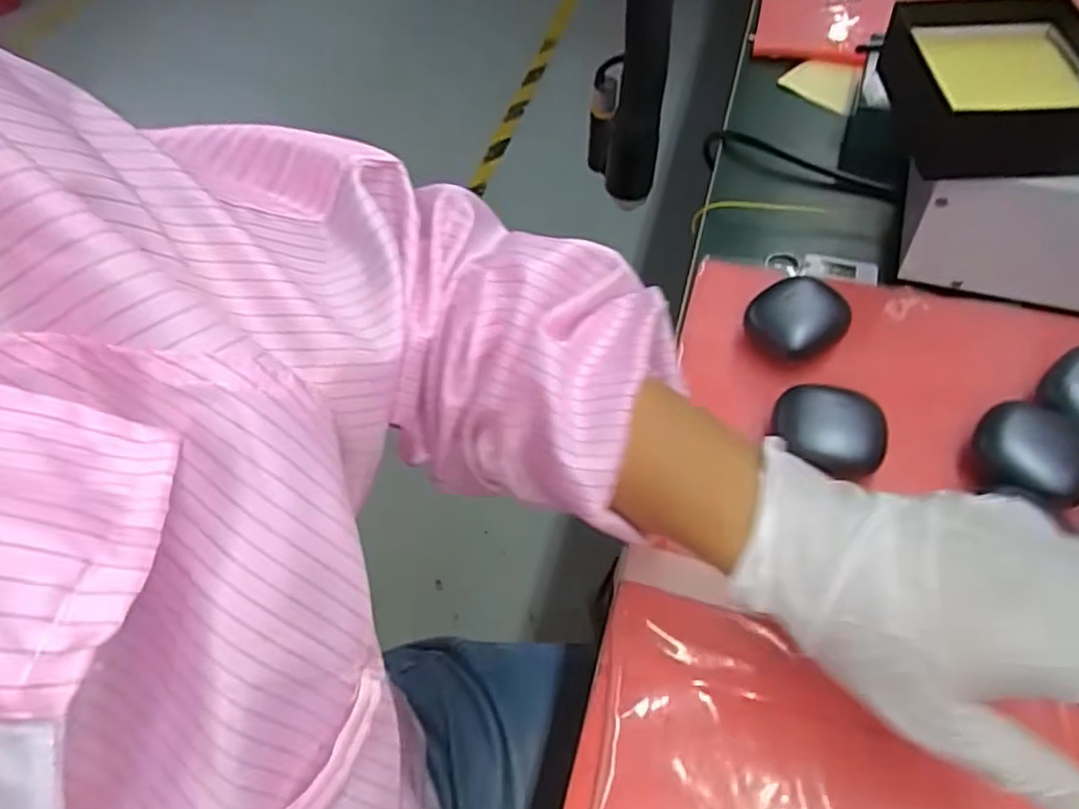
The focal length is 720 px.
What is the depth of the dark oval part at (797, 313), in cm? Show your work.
Endpoints: (743, 319), (851, 319)
Physical span: about 6.2 cm
Span in pixels = 851 - 743 = 108 px
Distance from the camera = focal length * physical span / span in pixels = 720 * 6.2 / 108 = 41.3 cm
